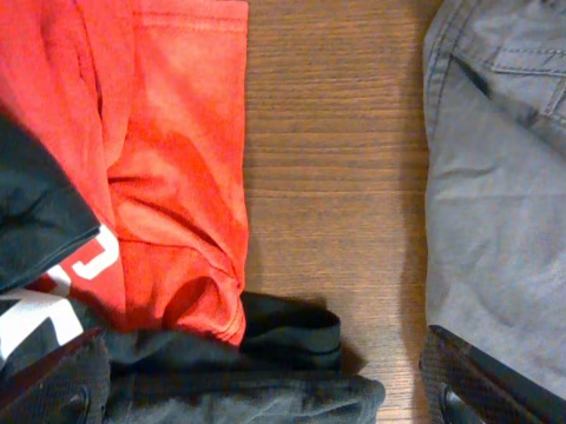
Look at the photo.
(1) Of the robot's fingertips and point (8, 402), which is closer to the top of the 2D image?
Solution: the robot's fingertips
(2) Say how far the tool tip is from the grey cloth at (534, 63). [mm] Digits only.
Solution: 204
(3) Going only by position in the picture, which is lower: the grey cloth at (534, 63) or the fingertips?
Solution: the fingertips
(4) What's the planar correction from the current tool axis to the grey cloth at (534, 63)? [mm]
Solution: 138 to the right, 56 up
